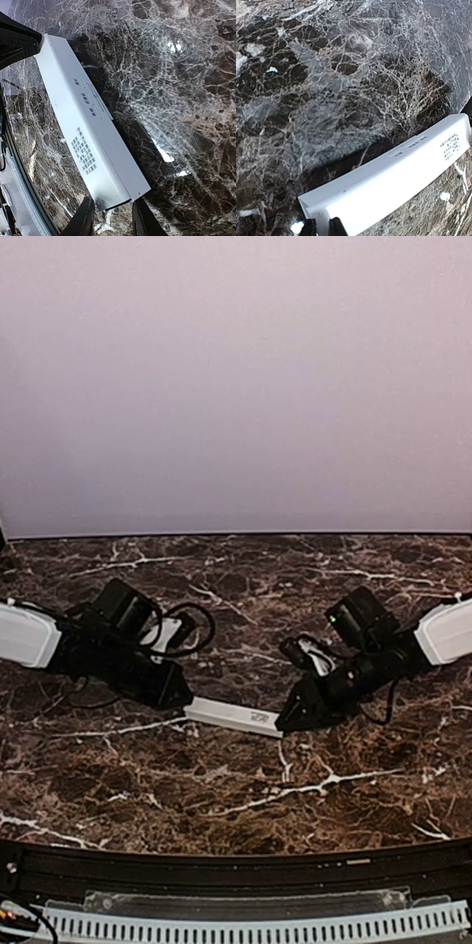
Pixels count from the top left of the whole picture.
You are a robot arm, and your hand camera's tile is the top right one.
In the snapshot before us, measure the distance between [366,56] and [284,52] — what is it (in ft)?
0.194

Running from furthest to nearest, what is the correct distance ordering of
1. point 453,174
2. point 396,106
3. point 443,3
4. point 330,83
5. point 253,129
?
point 443,3 > point 453,174 > point 396,106 > point 330,83 > point 253,129

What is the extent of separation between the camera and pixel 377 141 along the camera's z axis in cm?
14.6

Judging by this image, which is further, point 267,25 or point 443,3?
point 443,3

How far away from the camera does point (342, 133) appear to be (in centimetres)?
13.1

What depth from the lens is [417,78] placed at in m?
0.175

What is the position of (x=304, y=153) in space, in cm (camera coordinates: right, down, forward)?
(-2.8, 2.1, 11.7)

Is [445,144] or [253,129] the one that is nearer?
[253,129]

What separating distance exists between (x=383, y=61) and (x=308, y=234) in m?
0.127

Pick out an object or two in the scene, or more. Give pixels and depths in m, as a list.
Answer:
- remote control [391, 178]: 0.117 m

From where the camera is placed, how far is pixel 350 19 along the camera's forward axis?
0.143m

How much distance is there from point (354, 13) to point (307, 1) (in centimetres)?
3.7

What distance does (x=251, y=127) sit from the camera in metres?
0.103

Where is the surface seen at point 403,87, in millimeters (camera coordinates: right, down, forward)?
(39, -23, 164)

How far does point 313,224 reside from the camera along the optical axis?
8.3cm

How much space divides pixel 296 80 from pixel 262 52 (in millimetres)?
26

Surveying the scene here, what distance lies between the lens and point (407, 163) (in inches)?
4.93

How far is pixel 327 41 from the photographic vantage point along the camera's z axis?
0.431 ft
